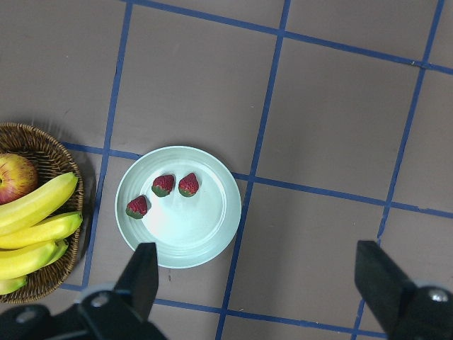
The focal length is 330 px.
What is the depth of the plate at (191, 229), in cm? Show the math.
Physical size ≈ 19.7 cm
Edge pixels: (125, 174), (232, 238)
Size in the image = sqrt((232 - 125)^2 + (238 - 174)^2) = 125 px
Distance from the camera = focal length * physical size / size in the image = 330 * 19.7 / 125 = 52.0 cm
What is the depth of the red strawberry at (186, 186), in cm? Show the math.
Physical size ≈ 3.1 cm
Edge pixels: (179, 190), (197, 181)
Size in the image = sqrt((197 - 179)^2 + (190 - 181)^2) = 20 px
Distance from the camera = focal length * physical size / size in the image = 330 * 3.1 / 20 = 51.1 cm
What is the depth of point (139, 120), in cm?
53.0
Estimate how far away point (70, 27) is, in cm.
50.8
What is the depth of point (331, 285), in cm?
57.9
